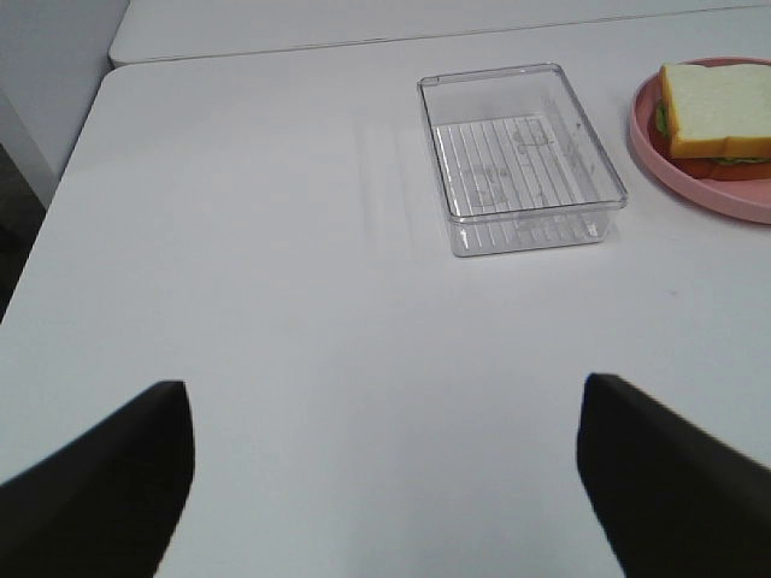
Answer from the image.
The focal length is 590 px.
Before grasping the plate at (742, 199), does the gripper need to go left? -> no
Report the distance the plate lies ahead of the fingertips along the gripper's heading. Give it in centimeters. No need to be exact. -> 34
